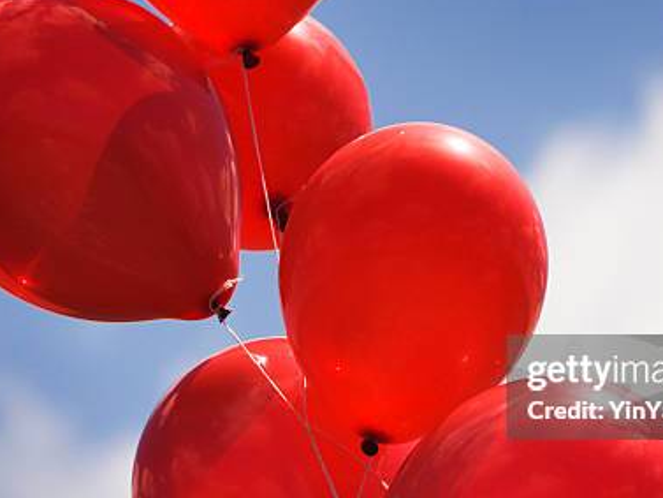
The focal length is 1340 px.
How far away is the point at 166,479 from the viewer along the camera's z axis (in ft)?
13.2

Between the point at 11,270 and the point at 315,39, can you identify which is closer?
the point at 11,270

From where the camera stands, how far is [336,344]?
3.58m

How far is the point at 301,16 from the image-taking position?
13.5 feet

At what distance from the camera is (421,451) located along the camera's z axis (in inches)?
130

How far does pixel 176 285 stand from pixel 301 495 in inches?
28.5

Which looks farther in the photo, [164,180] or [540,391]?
[164,180]

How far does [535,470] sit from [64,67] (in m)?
1.74

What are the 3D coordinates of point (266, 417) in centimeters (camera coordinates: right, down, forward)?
(-20, 51, 405)

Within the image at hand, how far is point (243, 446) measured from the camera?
398 cm

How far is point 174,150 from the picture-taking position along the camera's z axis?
3.77 metres

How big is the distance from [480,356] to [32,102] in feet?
4.59

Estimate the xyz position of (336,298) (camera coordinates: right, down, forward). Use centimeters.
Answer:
(1, 13, 358)

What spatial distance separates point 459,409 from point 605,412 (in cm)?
39

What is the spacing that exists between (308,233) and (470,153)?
19.9 inches

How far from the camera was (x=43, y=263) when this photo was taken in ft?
12.3

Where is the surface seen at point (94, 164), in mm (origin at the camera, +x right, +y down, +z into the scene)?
(-641, -228, 3663)

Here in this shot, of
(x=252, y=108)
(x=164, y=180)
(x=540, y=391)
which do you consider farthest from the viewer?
(x=252, y=108)

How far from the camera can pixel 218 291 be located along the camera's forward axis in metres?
3.88

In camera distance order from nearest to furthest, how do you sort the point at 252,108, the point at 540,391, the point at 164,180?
the point at 540,391 < the point at 164,180 < the point at 252,108

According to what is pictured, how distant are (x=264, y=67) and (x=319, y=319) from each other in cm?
114

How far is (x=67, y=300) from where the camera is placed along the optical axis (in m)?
3.84

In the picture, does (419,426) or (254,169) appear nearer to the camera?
(419,426)
